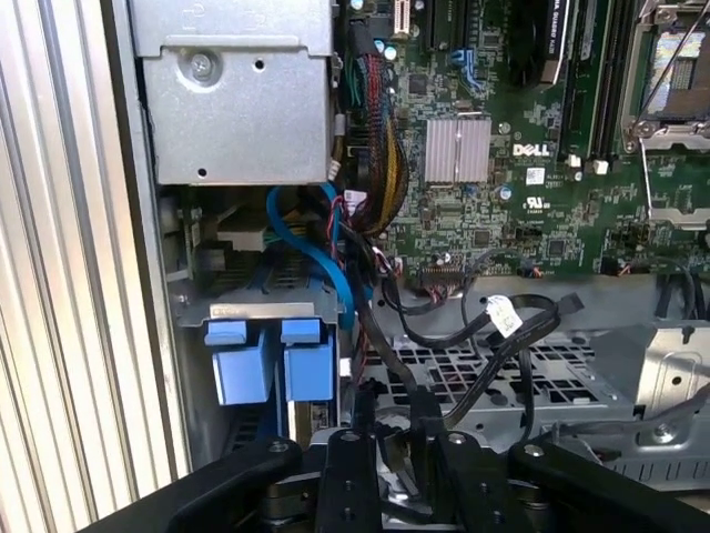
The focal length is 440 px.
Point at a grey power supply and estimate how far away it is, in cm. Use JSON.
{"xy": [239, 90], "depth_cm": 15.1}
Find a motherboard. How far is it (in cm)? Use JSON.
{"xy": [499, 167], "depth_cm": 30.6}
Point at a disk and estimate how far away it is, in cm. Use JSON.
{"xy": [305, 368], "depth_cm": 19.3}
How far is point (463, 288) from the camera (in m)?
0.34
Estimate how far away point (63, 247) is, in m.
0.33
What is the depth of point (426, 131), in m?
0.29
